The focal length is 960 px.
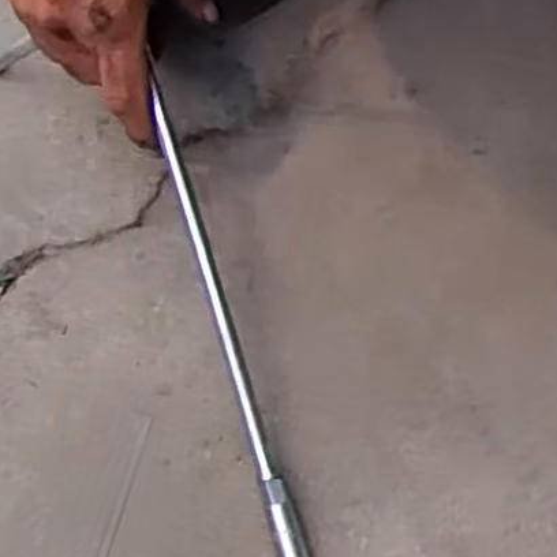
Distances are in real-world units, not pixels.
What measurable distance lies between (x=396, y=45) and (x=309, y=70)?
0.052 meters

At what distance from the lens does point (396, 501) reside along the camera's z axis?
1.527ft

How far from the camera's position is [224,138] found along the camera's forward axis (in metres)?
0.512

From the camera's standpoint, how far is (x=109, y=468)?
17.79 inches

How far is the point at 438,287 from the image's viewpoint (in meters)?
0.504

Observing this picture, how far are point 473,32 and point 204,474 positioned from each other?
28.8 centimetres

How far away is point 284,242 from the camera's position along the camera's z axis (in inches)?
19.72

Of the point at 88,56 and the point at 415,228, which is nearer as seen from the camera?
the point at 88,56

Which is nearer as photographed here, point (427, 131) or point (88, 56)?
point (88, 56)

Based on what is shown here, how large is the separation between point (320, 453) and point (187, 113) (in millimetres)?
191

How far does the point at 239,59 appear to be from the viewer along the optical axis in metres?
0.528

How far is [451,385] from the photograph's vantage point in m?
0.487

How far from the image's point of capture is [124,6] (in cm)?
41.8

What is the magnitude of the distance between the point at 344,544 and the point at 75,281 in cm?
18.1

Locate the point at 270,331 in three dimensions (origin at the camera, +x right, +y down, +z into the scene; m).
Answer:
(-0.004, 0.026, 0.485)

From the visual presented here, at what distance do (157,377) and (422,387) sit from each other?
131mm

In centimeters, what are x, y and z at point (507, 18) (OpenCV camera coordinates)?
(12.8, -14.7, 55.4)

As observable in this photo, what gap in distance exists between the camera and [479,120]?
0.533 meters

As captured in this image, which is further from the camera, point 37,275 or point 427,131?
point 427,131

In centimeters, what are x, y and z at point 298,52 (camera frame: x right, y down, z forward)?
(1.0, -12.6, 53.4)

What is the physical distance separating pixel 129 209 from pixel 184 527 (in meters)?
0.163
